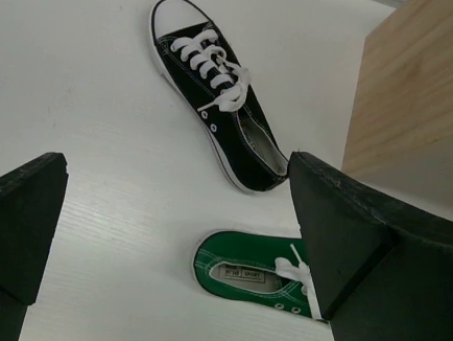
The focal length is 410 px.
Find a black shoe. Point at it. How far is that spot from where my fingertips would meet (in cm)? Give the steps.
Where the fingertips would meet: at (176, 159), depth ≈ 14.9 cm
Black shoe: at (193, 55), depth ≈ 43.6 cm
Ahead = object depth - fingertip depth = 43.6 - 14.9 = 28.7 cm
Right of the fingertips ≈ 0.7 cm
Down from the fingertips ≈ -7.9 cm
Straight-line distance = sqrt(ahead^2 + right^2 + down^2) = sqrt(28.7^2 + 0.7^2 + (-7.9)^2) = 29.8 cm
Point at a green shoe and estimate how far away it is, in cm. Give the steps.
Pixel: (237, 266)
Edges: (254, 301), (269, 236)
Apparent span = sqrt((269 - 254)^2 + (301 - 236)^2) = 67 px
Physical span ≈ 6.5 cm
Distance from the camera = focal length * physical span / apparent span = 410 * 6.5 / 67 = 39.8 cm
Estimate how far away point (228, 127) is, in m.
0.420
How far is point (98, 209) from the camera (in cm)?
43.0
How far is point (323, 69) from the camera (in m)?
0.524
